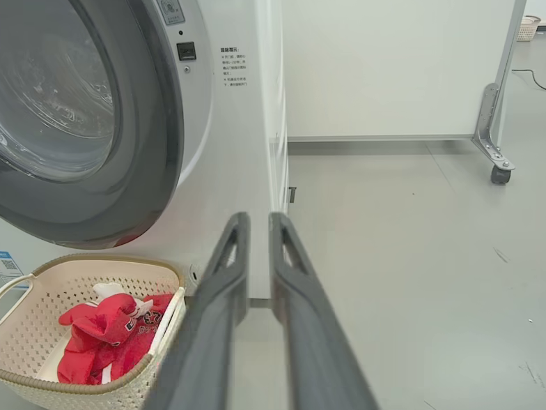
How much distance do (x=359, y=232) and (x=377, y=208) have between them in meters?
0.116

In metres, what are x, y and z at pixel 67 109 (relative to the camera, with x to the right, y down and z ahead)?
(-0.303, -0.143, 0.483)

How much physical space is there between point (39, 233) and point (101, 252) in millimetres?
112

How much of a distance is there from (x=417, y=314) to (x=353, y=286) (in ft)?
0.399

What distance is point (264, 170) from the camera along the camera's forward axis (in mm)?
467

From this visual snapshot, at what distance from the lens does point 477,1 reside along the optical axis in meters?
0.838

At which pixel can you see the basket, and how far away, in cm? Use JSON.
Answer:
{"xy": [9, 376], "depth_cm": 39.1}

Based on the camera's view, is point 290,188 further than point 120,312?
Yes

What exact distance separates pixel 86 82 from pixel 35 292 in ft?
1.149

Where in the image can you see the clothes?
(99, 338)

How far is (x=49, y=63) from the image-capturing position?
0.450m

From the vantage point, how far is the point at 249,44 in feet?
1.250

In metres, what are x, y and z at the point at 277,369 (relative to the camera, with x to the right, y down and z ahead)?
(0.006, 0.260, 0.533)

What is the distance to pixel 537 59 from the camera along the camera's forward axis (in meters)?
1.970

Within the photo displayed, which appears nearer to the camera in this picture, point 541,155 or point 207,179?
point 207,179

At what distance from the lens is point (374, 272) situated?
0.709 metres

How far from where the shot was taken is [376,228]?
0.830 meters

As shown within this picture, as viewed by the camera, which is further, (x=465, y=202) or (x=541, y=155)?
(x=541, y=155)

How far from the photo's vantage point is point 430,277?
2.279 ft
